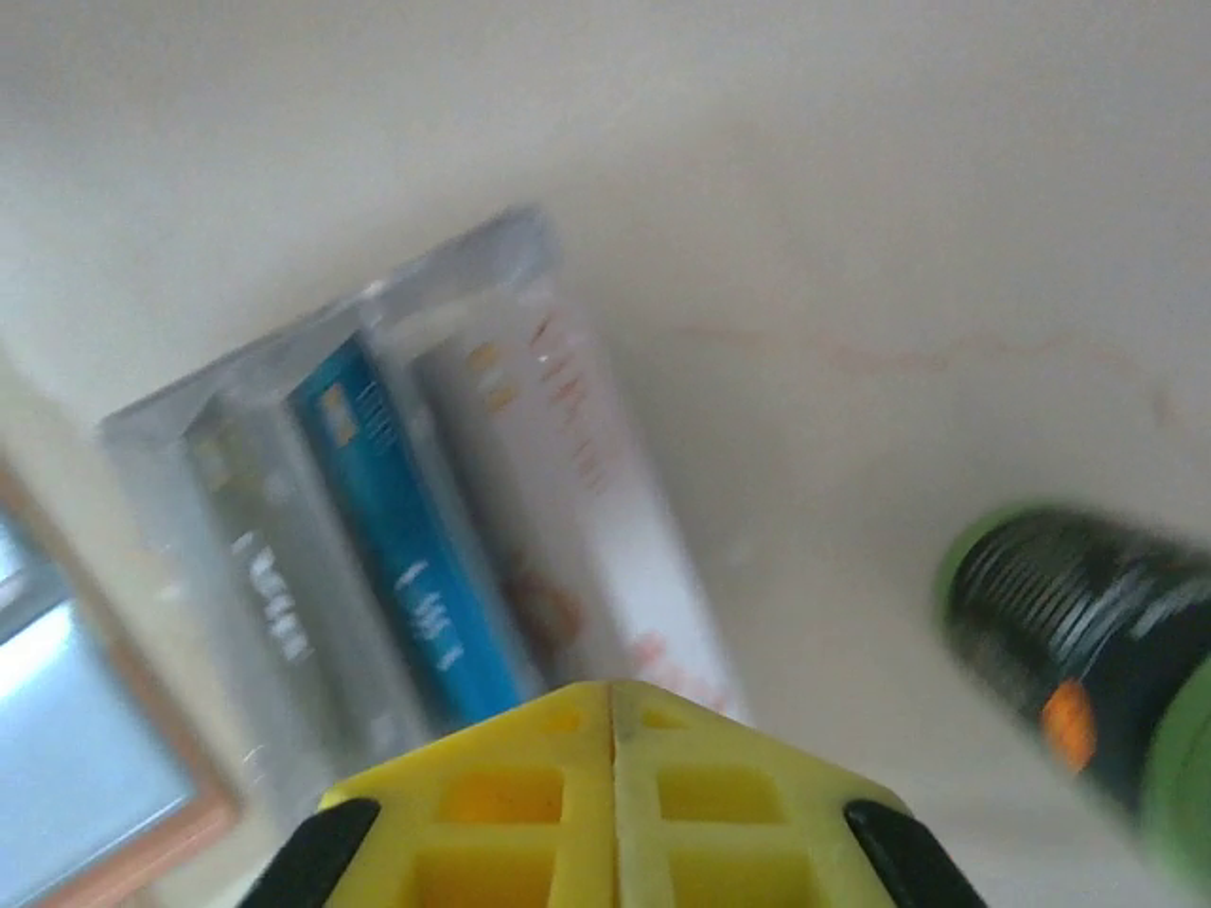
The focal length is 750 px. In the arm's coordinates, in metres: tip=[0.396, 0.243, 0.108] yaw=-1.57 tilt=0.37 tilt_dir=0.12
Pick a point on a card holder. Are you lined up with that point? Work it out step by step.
Card holder: at (67, 795)
Going straight down, the gripper lands at: (628, 555)
Gap right in the image ≈ -0.148 m
Gap up in the image ≈ -0.066 m
Image right, in the arm's axes = (cos(yaw), sin(yaw)) = (cos(-1.57), sin(-1.57)) = (0.001, -1.000)
Image up, in the arm's axes = (-sin(yaw), cos(yaw)) = (1.000, 0.001)
Move = gap right · image right + gap up · image up = -0.148 · (0.001, -1.000) + (-0.066) · (1.000, 0.001) = (-0.066, 0.148) m
Goal = tip + move = (0.396, 0.243) + (-0.066, 0.148) = (0.330, 0.391) m
Distance to move = √((-0.066)² + 0.148²) = 0.162 m
Lined up (within 0.02 m)? 0.162 ≥ 0.02, so no
